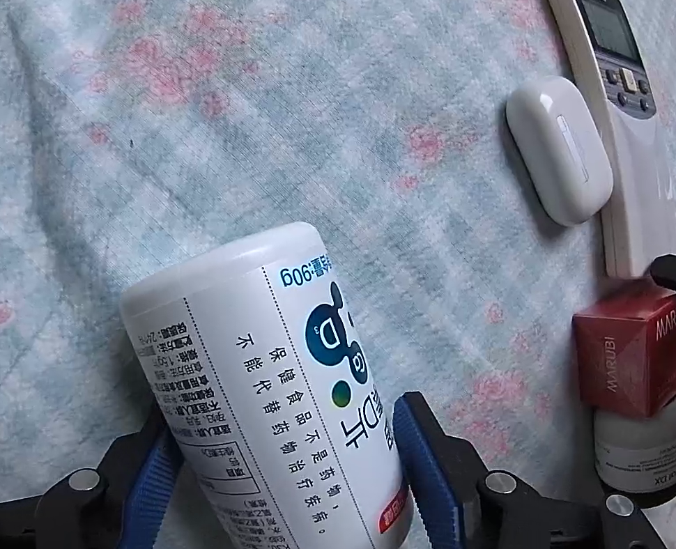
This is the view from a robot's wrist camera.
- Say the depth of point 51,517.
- About 5.6cm
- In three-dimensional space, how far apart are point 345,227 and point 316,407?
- About 6.0cm
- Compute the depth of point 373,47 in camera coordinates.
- About 12.9cm
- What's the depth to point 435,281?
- About 13.5cm
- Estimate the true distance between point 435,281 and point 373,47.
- About 8.0cm
